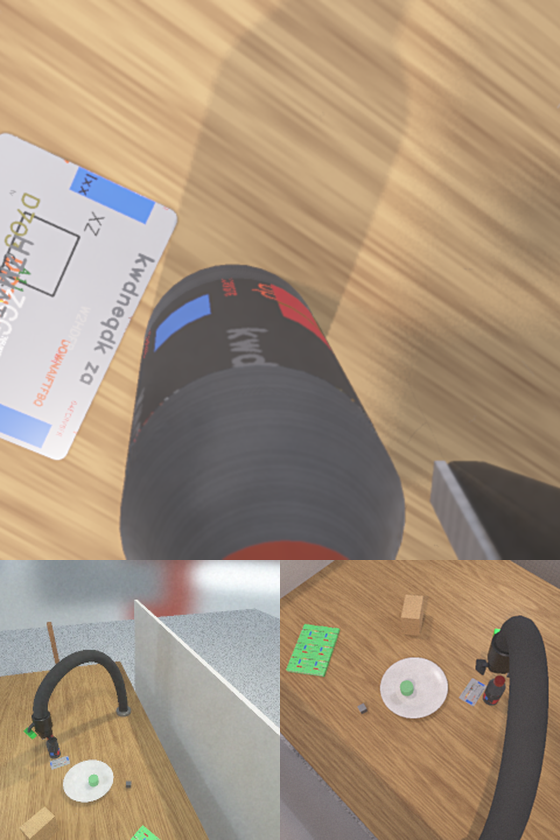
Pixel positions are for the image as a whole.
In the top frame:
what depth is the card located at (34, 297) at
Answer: Its depth is about 19.9cm.
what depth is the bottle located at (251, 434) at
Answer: Its depth is about 11.7cm.
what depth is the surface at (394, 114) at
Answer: Its depth is about 20.0cm.
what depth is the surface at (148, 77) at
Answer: Its depth is about 18.8cm.
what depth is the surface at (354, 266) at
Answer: Its depth is about 21.0cm.
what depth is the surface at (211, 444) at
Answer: Its depth is about 11.7cm.
